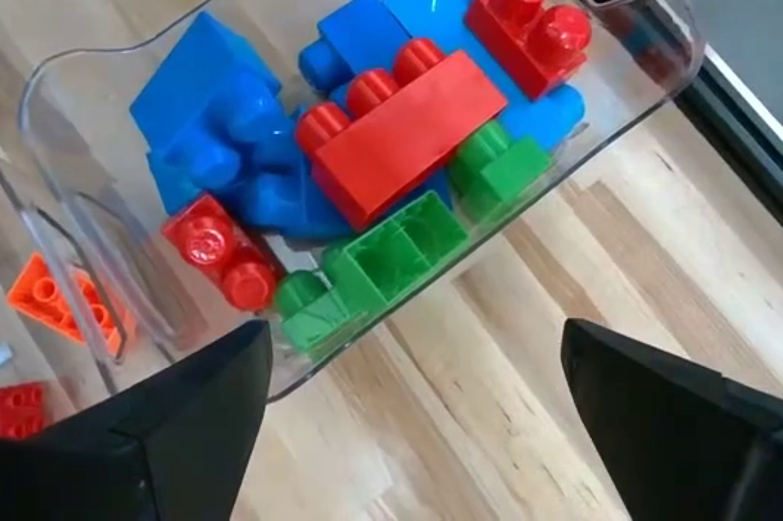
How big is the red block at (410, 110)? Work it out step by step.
Real size ~ 9.8 cm
Edges: (319, 183), (471, 62)
Apparent size = sqrt((471 - 319)**2 + (183 - 62)**2) = 194 px
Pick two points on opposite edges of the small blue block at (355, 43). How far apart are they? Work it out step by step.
Real size ~ 6.1 cm
Edges: (305, 77), (395, 17)
Apparent size = sqrt((395 - 305)**2 + (77 - 17)**2) = 108 px
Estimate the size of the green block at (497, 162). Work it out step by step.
Real size ~ 4.3 cm
Edges: (460, 198), (523, 138)
Apparent size = sqrt((523 - 460)**2 + (198 - 138)**2) = 87 px
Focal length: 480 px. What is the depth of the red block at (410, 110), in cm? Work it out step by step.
Distance from the camera = focal length * real size / apparent size = 480 * 9.8 / 194 = 24.2 cm
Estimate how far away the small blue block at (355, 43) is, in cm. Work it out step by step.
Distance from the camera = focal length * real size / apparent size = 480 * 6.1 / 108 = 27.1 cm
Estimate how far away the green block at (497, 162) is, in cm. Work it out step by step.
Distance from the camera = focal length * real size / apparent size = 480 * 4.3 / 87 = 23.7 cm
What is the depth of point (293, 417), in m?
0.280
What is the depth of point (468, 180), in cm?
24.0
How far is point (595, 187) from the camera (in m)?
0.297
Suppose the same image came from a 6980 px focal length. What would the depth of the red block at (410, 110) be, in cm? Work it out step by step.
Distance from the camera = focal length * real size / apparent size = 6980 * 9.8 / 194 = 352.6 cm
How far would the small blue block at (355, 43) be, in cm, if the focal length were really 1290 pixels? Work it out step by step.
Distance from the camera = focal length * real size / apparent size = 1290 * 6.1 / 108 = 72.9 cm
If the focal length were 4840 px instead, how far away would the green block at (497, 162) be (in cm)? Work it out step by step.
Distance from the camera = focal length * real size / apparent size = 4840 * 4.3 / 87 = 239.2 cm
